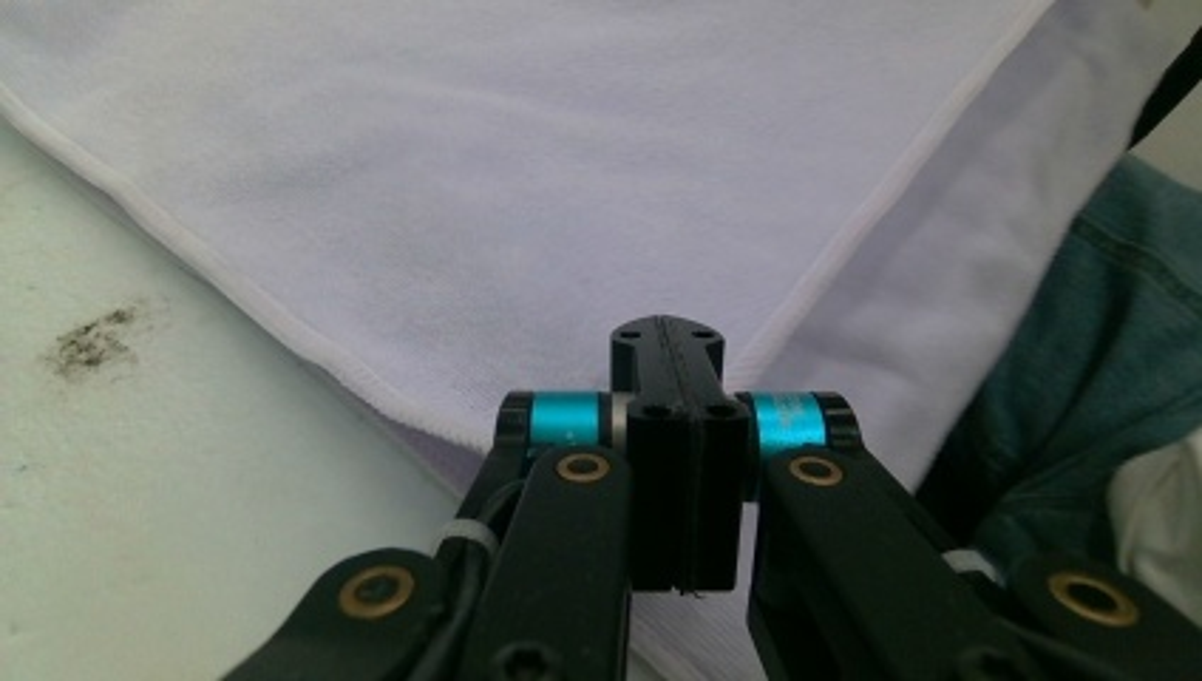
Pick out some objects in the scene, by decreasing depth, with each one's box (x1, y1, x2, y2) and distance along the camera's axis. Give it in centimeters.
- white towel: [1108, 428, 1202, 627], 23.0 cm
- white towel: [0, 0, 1168, 678], 18.5 cm

